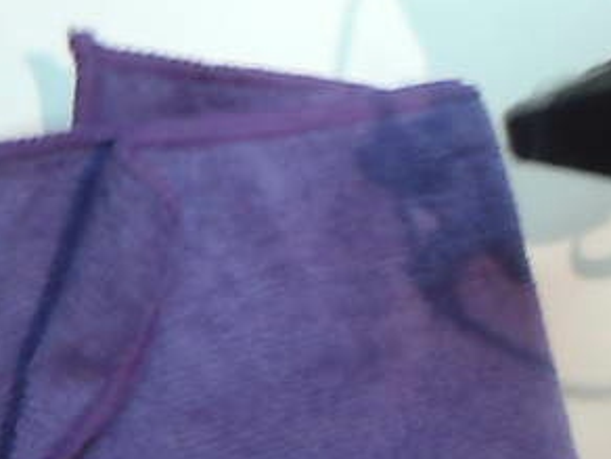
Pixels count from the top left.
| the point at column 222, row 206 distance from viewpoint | 0.24 m |
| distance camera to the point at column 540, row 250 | 0.31 m |
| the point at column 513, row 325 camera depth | 0.27 m |
